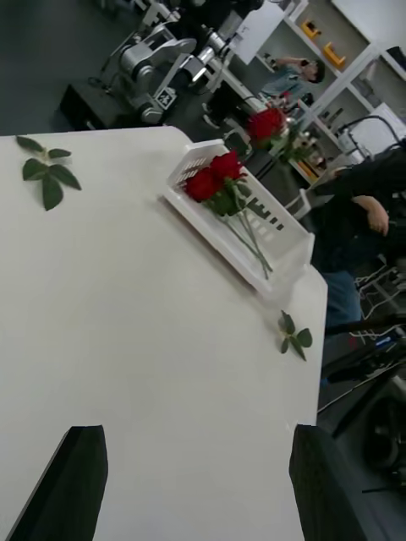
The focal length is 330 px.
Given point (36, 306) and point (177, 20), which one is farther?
point (177, 20)

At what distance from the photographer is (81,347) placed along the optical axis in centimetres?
39.6

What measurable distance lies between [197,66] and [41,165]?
1.676 metres

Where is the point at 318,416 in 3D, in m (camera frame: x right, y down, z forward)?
(0.690, 0.859, 1.940)

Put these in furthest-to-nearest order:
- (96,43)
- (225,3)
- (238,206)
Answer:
(96,43) → (225,3) → (238,206)

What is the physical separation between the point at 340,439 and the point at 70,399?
206.0 centimetres

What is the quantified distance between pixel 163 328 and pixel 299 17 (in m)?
6.081

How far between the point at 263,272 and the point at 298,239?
0.503ft

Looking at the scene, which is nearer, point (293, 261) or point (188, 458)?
point (188, 458)

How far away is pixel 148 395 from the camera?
0.415 m

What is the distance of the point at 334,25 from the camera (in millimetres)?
4819

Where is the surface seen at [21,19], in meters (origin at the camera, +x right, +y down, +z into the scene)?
(-1.423, -2.001, 2.603)

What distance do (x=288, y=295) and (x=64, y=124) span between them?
1.942 m

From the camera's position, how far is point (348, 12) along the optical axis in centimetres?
468.0

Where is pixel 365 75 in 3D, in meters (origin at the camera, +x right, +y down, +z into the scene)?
(2.478, -2.943, 4.936)

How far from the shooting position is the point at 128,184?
2.247 ft

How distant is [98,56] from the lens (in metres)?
3.211

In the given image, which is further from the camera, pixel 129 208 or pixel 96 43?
pixel 96 43

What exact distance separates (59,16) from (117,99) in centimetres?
162.5

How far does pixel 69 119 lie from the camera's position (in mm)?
2155

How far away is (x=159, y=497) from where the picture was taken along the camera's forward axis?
1.142 feet

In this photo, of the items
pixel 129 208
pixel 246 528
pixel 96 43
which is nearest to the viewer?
pixel 246 528

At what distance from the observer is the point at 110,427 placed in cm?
36.0
